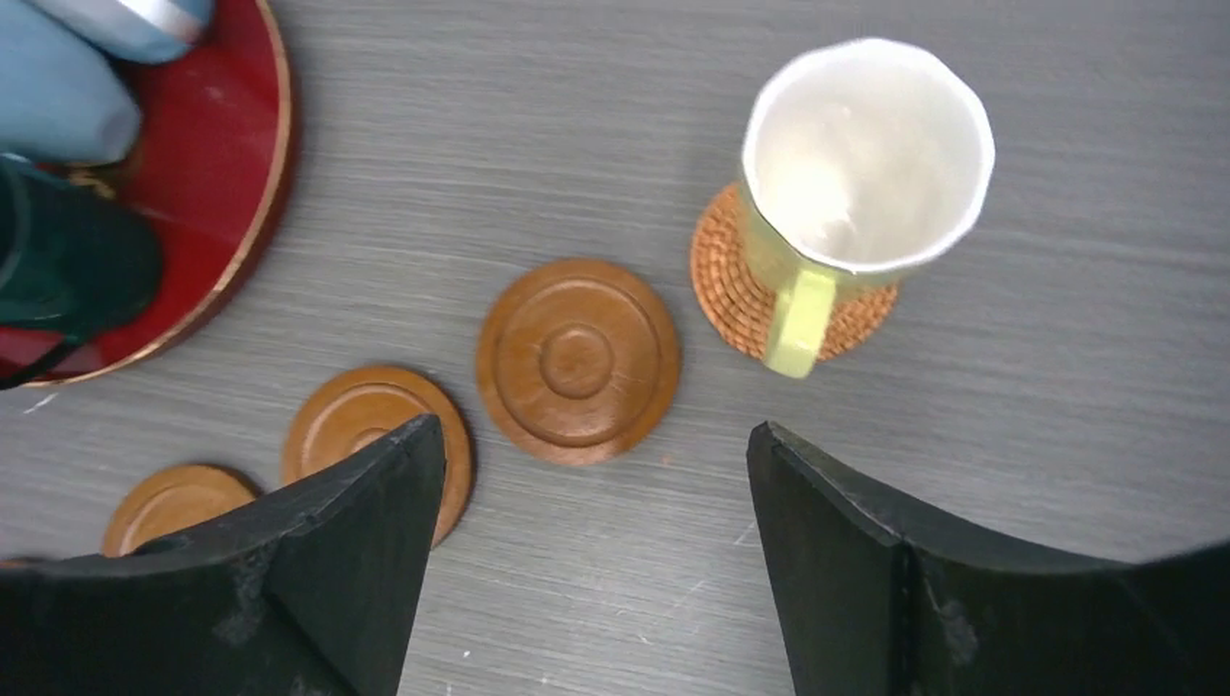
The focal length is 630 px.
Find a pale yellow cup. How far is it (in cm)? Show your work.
Pixel: (869, 145)
Edges: (756, 99), (908, 272)
Apparent size = √((908 − 756)² + (272 − 99)²) = 230 px
Physical size ≈ 7.7 cm
Depth = focal length × physical size / apparent size = 630 × 7.7 / 230 = 21.1 cm
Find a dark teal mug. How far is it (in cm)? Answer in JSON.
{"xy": [79, 245], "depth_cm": 32.1}
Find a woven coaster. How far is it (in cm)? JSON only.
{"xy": [736, 300], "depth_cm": 32.8}
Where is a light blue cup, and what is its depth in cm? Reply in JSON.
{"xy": [70, 116], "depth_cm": 34.5}
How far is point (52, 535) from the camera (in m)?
0.38
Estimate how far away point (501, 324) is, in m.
0.34
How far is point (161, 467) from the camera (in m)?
0.37
